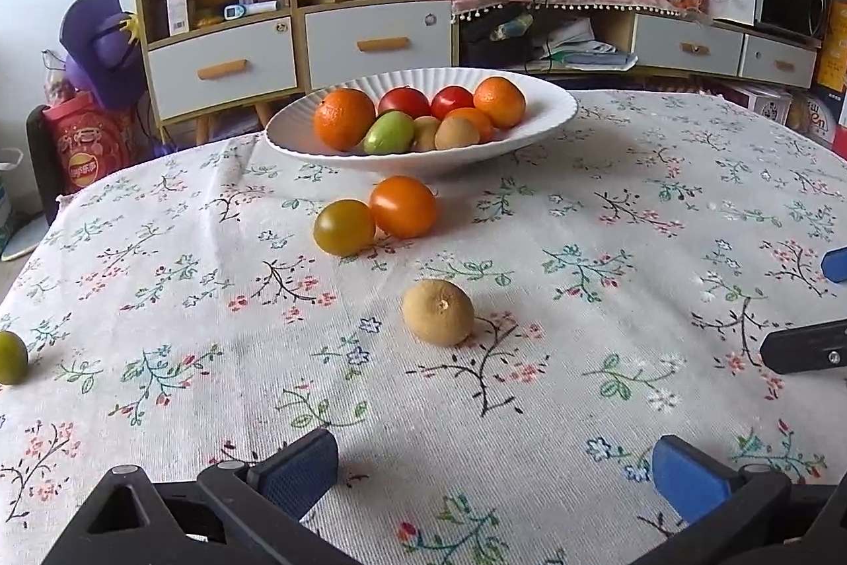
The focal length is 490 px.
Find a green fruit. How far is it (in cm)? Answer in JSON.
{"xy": [390, 135], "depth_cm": 27.8}
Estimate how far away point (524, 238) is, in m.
0.25
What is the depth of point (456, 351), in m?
0.19
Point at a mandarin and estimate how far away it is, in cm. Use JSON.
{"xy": [343, 117], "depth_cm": 27.8}
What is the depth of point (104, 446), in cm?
14.2
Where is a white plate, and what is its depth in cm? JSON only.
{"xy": [548, 105], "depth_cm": 32.3}
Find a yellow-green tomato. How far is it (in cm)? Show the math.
Pixel: (343, 230)
Endpoints: (344, 199), (344, 256)
Apparent span = 256 - 199 = 57 px
Physical span ≈ 2.8 cm
Distance from the camera = focal length * physical span / apparent span = 490 * 2.8 / 57 = 24.1 cm
